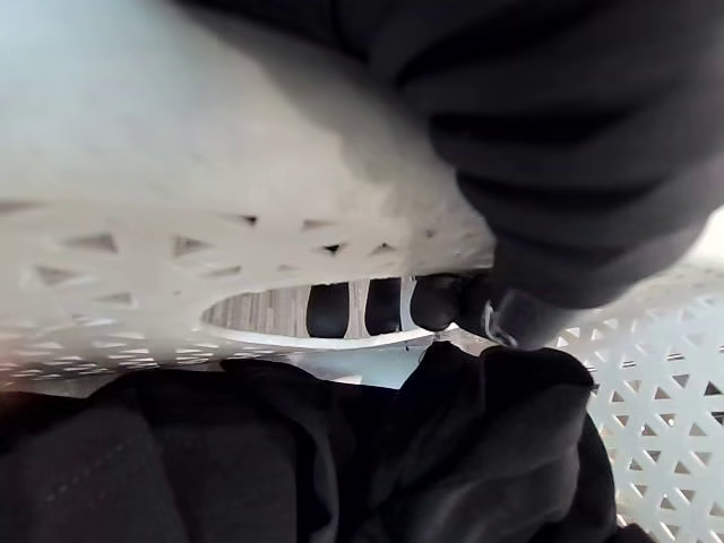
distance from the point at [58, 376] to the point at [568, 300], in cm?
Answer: 13.9 centimetres
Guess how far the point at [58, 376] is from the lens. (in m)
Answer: 0.100 metres
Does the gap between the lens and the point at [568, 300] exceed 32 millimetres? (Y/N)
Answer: Y
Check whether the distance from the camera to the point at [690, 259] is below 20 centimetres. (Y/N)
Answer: Y
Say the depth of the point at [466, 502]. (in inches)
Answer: 3.8 inches
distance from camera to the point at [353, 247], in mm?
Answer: 69 millimetres
